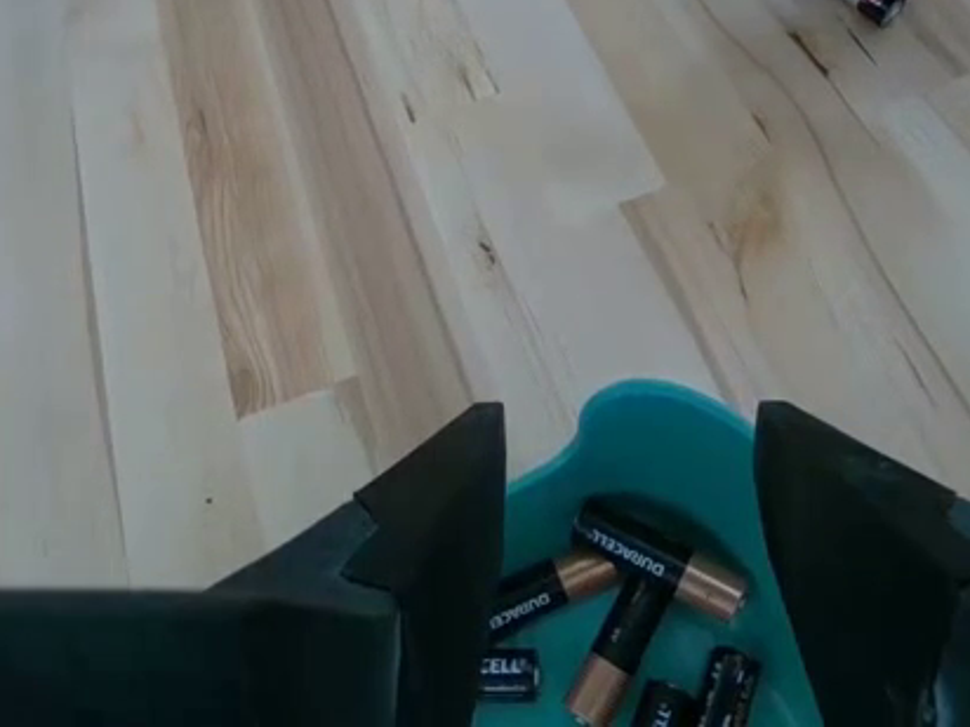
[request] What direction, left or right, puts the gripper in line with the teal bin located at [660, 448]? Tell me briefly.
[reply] Right!
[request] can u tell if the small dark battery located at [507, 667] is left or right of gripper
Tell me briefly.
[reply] Going by the photo, left.
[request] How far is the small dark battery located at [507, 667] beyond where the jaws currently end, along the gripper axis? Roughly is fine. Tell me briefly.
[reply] 7 centimetres from the fingertips.
